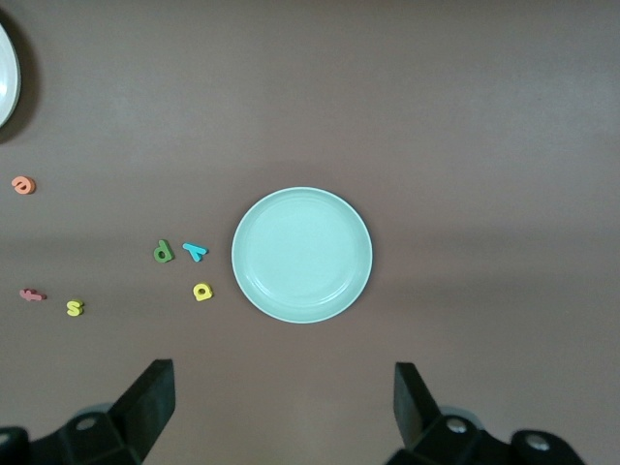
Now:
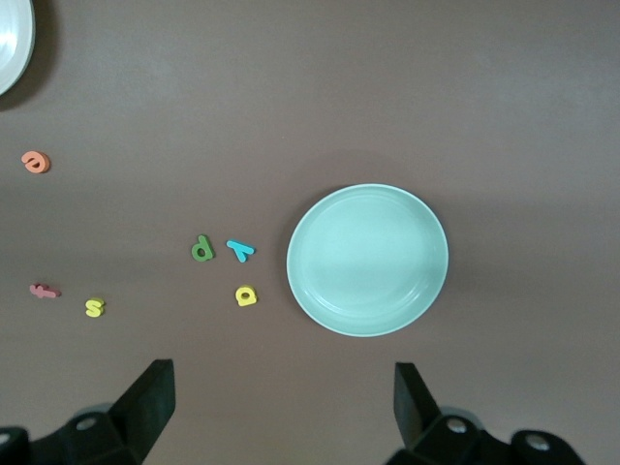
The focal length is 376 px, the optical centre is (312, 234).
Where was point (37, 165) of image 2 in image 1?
[24, 187]
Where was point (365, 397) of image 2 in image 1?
[316, 382]
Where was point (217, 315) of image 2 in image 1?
[179, 310]
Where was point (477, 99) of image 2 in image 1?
[384, 112]
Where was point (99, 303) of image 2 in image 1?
[78, 304]
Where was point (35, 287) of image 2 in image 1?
[24, 291]
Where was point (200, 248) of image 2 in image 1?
[160, 251]
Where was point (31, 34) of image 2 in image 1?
[17, 80]
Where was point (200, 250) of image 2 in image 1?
[160, 253]
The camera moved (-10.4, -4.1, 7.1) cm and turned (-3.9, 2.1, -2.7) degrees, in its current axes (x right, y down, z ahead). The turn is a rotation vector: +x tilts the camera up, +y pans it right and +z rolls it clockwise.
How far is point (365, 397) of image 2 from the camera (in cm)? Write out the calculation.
In image 1: (316, 382)
Lens distortion: small
Corrected for the turn = (316, 382) rotated by (3.9, -2.1, 2.7) degrees = (296, 353)
Disparity in x = 296 - 365 = -69 px
Pixels from centre = 296 - 312 = -16 px
Depth = (focal length * move right - pixels from centre * move ahead) / disparity = (376 * (-10.4) - (-16) * 7.1) / (-69) = (-3910.4 - (-113.6)) / (-69) = -3796.8 / (-69) = 55.0 cm
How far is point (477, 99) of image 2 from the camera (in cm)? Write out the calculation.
In image 1: (384, 112)
Lens distortion: small
Corrected for the turn = (384, 112) rotated by (3.9, -2.1, 2.7) degrees = (378, 87)
Disparity in x = 378 - 477 = -99 px
Pixels from centre = 378 - 312 = 66 px
Depth = (focal length * move right - pixels from centre * move ahead) / disparity = (376 * (-10.4) - 66 * 7.1) / (-99) = (-3910.4 - 468.6) / (-99) = -4379 / (-99) = 44.2 cm
